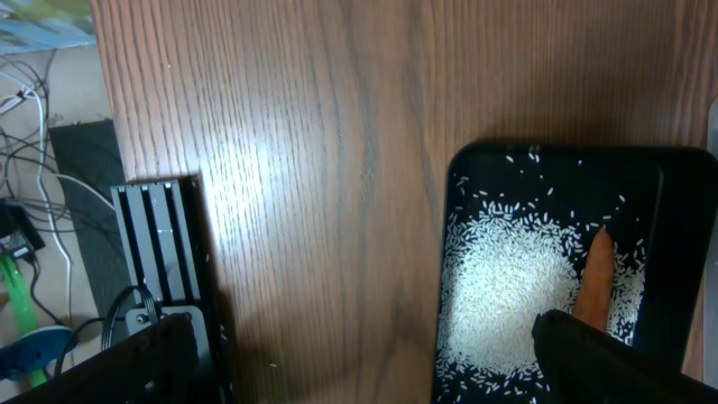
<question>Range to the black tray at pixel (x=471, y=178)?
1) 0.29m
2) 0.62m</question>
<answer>1</answer>
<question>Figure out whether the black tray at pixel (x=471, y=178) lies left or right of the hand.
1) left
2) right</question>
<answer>2</answer>
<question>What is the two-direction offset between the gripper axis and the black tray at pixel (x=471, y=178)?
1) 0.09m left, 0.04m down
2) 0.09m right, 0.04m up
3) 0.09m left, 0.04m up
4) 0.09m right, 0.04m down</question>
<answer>4</answer>
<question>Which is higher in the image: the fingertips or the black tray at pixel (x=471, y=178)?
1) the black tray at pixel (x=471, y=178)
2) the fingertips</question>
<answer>1</answer>
